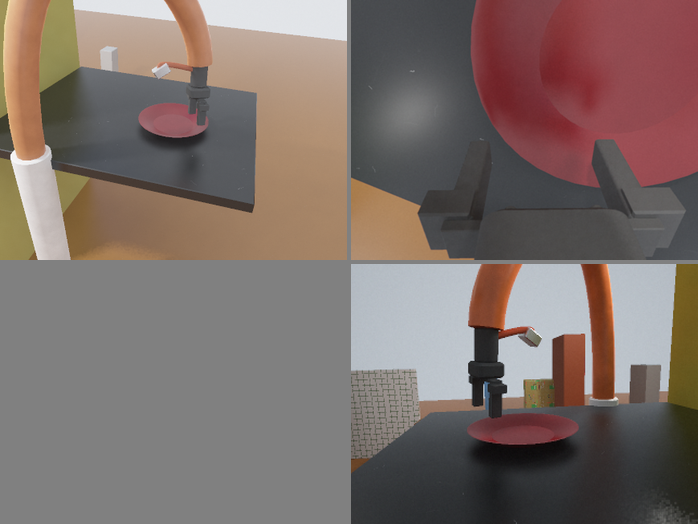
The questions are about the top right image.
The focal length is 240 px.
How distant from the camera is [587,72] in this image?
0.18m

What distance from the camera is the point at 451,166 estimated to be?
247mm

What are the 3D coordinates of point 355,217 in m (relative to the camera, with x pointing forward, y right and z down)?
(1.389, -0.976, 0.503)

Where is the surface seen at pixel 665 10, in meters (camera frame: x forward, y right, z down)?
(0.152, 0.089, -0.075)

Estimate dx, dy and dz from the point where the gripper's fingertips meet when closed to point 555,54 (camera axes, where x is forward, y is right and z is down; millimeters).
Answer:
(7, 11, -70)

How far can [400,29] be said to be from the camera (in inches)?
7.10

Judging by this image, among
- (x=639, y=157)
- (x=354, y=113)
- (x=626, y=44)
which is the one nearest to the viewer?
(x=626, y=44)

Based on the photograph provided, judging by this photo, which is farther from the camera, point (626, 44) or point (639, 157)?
point (639, 157)

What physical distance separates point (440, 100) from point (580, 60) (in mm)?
121

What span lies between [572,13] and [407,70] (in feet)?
0.45

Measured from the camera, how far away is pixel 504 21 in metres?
0.15

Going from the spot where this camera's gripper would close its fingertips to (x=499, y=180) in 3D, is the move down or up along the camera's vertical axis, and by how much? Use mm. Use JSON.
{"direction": "down", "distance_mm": 37}

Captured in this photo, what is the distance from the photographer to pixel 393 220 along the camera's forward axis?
53.72 inches

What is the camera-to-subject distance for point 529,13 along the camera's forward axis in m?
0.16

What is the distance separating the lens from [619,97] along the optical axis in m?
0.18

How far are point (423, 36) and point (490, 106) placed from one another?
0.07 metres

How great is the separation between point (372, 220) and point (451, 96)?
60.75 inches

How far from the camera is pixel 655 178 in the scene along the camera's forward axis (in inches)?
7.90

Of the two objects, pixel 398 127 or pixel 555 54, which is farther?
pixel 398 127

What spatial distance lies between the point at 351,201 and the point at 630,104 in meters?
1.58

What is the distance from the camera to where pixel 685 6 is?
0.491ft

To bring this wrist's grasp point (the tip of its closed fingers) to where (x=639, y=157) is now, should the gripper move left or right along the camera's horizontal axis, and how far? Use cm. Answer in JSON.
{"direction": "right", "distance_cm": 8.5}

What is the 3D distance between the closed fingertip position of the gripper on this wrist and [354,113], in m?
0.18

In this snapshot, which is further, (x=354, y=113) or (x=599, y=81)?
(x=354, y=113)

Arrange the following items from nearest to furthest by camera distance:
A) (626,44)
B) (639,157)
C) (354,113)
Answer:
1. (626,44)
2. (639,157)
3. (354,113)

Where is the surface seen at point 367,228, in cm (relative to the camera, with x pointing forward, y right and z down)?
(143.9, -93.6, 59.2)
